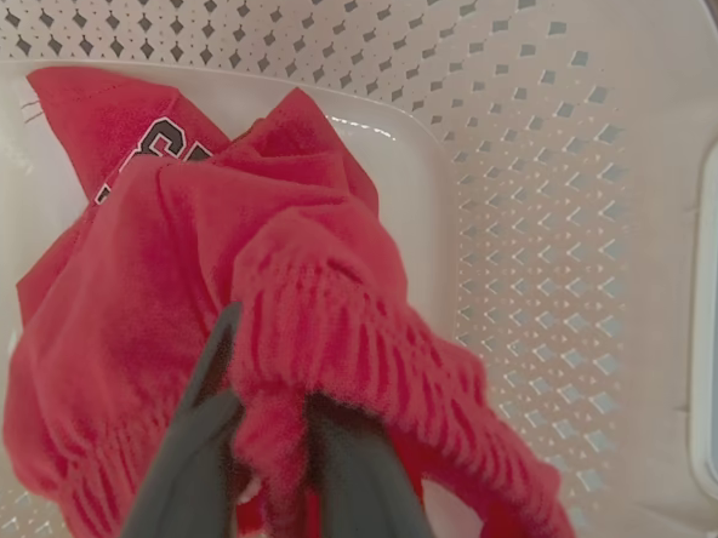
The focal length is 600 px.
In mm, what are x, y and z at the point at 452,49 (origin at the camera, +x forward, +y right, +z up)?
(189, 30, 70)

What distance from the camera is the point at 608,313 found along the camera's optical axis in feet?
0.569

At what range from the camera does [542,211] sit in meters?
0.191

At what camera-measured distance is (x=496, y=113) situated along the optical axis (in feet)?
0.636

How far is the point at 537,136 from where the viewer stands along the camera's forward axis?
185 millimetres

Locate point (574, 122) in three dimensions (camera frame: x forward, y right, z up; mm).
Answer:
(173, 60, 41)

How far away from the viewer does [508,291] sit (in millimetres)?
206

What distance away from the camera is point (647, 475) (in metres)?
0.161

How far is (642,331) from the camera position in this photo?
0.164 meters

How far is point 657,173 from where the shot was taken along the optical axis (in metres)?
0.155
